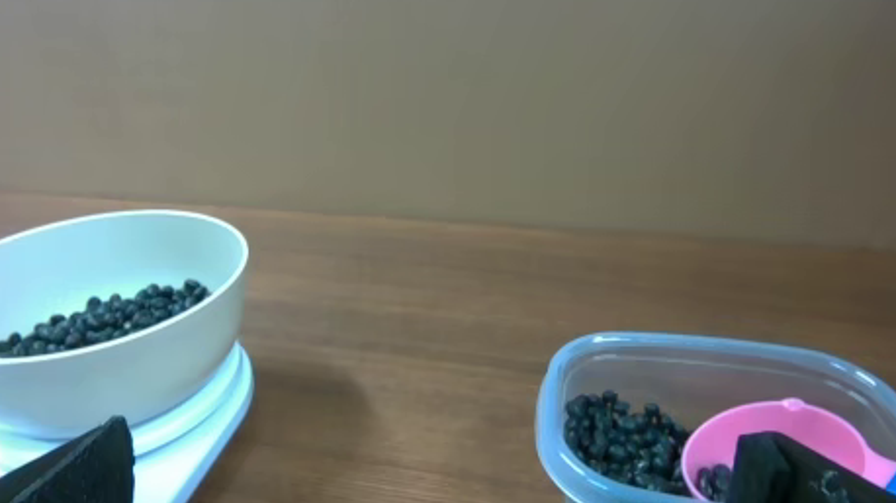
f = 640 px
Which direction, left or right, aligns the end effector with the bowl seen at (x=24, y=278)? left
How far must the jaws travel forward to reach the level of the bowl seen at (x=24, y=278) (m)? 0.261
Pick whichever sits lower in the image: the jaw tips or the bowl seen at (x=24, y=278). The jaw tips.
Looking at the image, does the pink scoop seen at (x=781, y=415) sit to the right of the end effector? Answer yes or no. Yes.
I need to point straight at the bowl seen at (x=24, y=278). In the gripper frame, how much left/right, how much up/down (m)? left 0.255 and down 0.116
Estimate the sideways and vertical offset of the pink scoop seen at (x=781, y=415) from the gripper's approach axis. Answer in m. right 0.155 and down 0.127
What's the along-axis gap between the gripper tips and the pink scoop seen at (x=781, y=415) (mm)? 156
